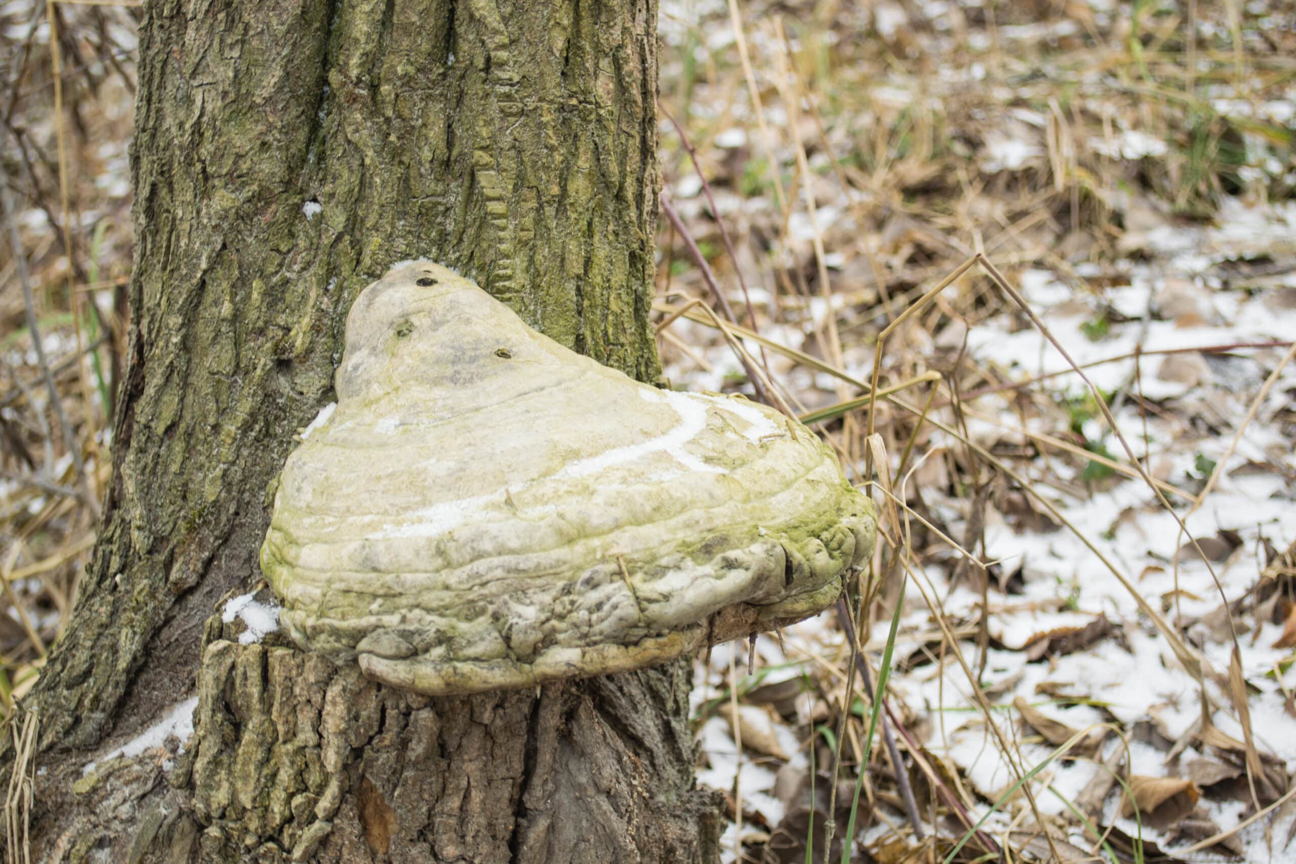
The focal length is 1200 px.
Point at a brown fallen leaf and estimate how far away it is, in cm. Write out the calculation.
Pixel: (1246, 721)
Opposite edges: (1232, 644), (1264, 791)
Apparent span = √((1264 - 1232)² + (791 - 644)²) = 150 px
True span ≈ 7.2 cm
Depth = focal length × true span / apparent span = 1200 × 7.2 / 150 = 57.6 cm
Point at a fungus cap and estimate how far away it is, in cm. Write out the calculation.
Pixel: (540, 505)
Opposite edges: (281, 480), (873, 542)
Apparent span = √((873 - 281)² + (542 - 480)²) = 595 px
True span ≈ 21.6 cm
Depth = focal length × true span / apparent span = 1200 × 21.6 / 595 = 43.6 cm
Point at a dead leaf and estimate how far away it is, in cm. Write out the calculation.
Pixel: (1100, 783)
Opposite edges: (1084, 812), (1124, 742)
Apparent span = √((1124 - 1084)² + (812 - 742)²) = 81 px
True span ≈ 4.7 cm
Depth = focal length × true span / apparent span = 1200 × 4.7 / 81 = 69.6 cm
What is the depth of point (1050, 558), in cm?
88.4
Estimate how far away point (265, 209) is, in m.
0.540
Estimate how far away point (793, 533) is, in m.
0.442
